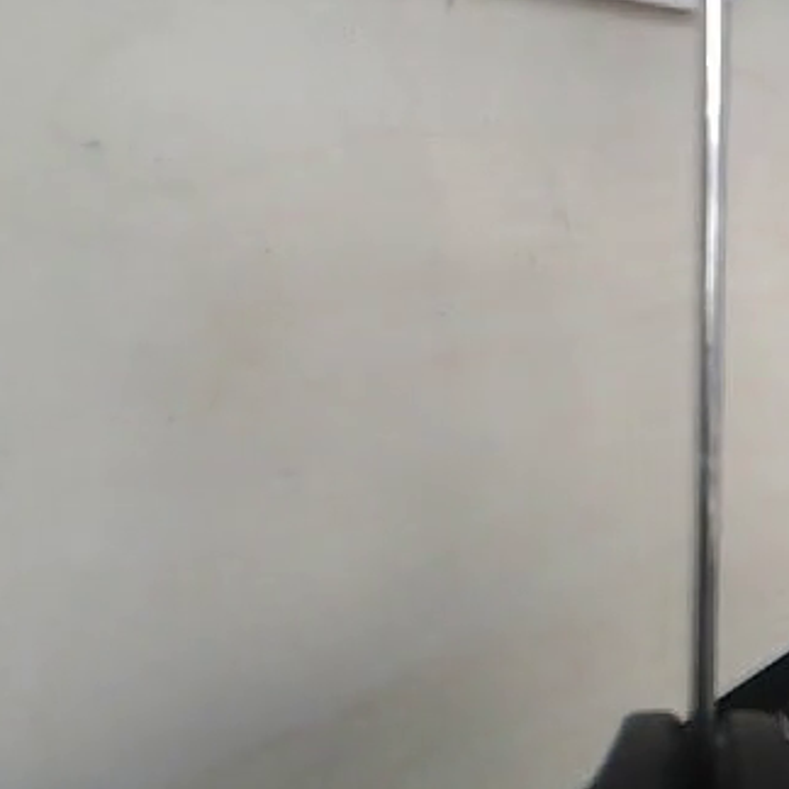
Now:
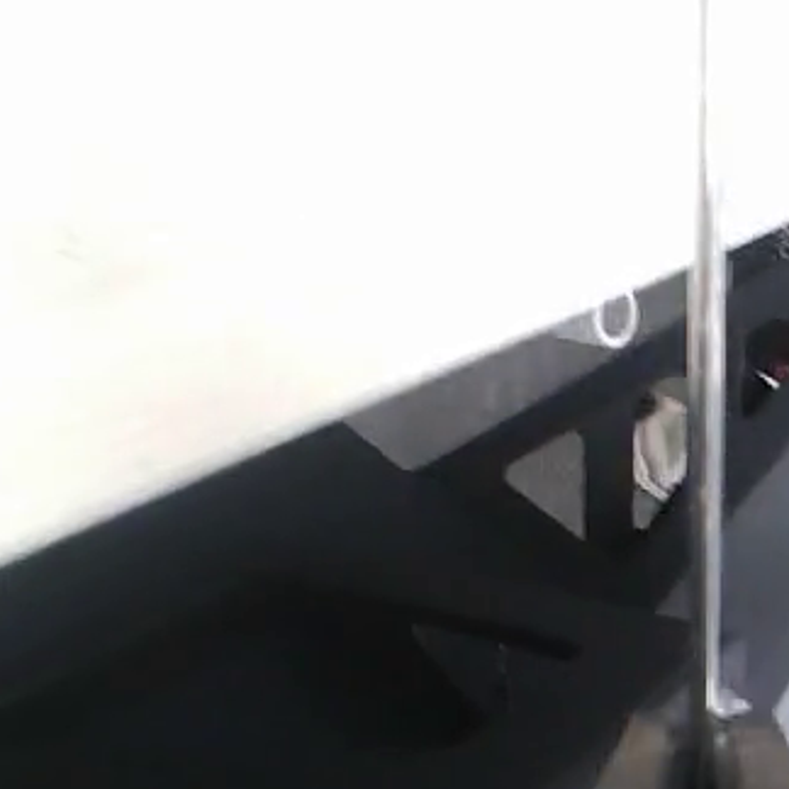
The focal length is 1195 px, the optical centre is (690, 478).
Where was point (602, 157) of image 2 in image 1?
[587, 661]
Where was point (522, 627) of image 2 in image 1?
out of view
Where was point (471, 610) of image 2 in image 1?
out of view
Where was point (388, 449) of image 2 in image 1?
out of view
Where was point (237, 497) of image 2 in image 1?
out of view
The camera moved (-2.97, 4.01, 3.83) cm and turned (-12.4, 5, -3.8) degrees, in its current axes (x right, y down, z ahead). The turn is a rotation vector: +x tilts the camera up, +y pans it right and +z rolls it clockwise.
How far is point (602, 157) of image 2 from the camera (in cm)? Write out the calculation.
Match in image 1: (587, 661)
Lens distortion: small
With the camera's turn undone = (587, 661) rotated by (12.4, -5, 3.8) degrees = (479, 391)
Shift in y = 391 - 157 = 234 px
Pixels from centre = 391 - 478 = -87 px
Depth = (focal length * move down - pixels from centre * move ahead) / shift = (1195 * 4.01 - (-87) * 3.83) / 234 = (4791.95 - (-333.21)) / 234 = 5125.16 / 234 = 21.9 cm
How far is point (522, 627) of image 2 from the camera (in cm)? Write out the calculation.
Match in image 1: out of view, so can't triangulate
Depth by eye: about 29.1 cm
